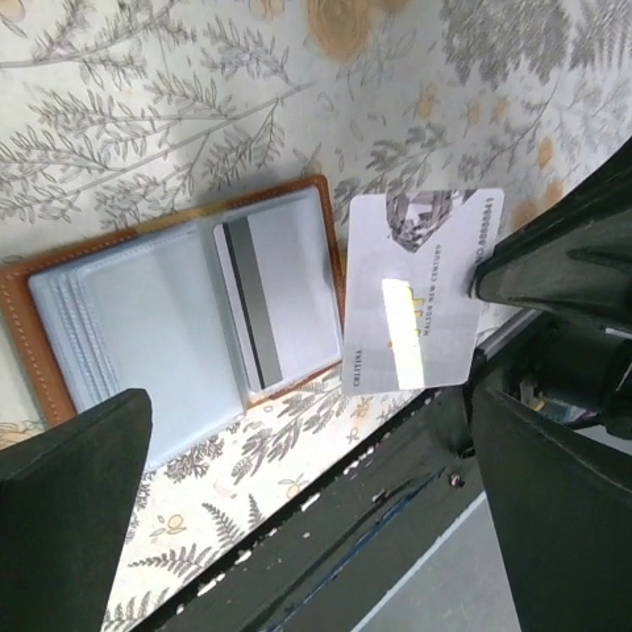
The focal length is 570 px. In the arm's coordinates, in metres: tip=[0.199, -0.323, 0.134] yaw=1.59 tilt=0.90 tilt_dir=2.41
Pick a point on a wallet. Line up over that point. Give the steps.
Wallet: pixel (184, 308)
Going straight down, the gripper lands at: (139, 315)
Offset right in the image ≈ 0.021 m
Offset up in the image ≈ 0.000 m
Image right, in the arm's axes = (cos(yaw), sin(yaw)) = (cos(1.59), sin(1.59)) = (-0.019, 1.000)
Image up, in the arm's axes = (-sin(yaw), cos(yaw)) = (-1.000, -0.019)
Move = offset right × image right + offset up × image up = 0.021 × (-0.019, 1.000) + 0.000 × (-1.000, -0.019) = (0.000, 0.021) m
Target = tip + move = (0.199, -0.323) + (0.000, 0.021) = (0.199, -0.302) m
Length of the move = √(0.000² + 0.021²) = 0.021 m
Lined up before the move (within 0.02 m)? 0.021 ≥ 0.02, so no
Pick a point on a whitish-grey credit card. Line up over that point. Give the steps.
Whitish-grey credit card: pixel (421, 231)
Going straight down, the gripper lands at: (139, 315)
Offset right in the image ≈ 0.066 m
Offset up in the image ≈ 0.037 m
Image right, in the arm's axes = (cos(yaw), sin(yaw)) = (cos(1.59), sin(1.59)) = (-0.019, 1.000)
Image up, in the arm's axes = (-sin(yaw), cos(yaw)) = (-1.000, -0.019)
Move = offset right × image right + offset up × image up = 0.066 × (-0.019, 1.000) + 0.037 × (-1.000, -0.019) = (-0.038, 0.065) m
Target = tip + move = (0.199, -0.323) + (-0.038, 0.065) = (0.161, -0.258) m
Length of the move = √((-0.038)² + 0.065²) = 0.075 m
Lined up before the move (within 0.02 m)? 0.075 ≥ 0.02, so no
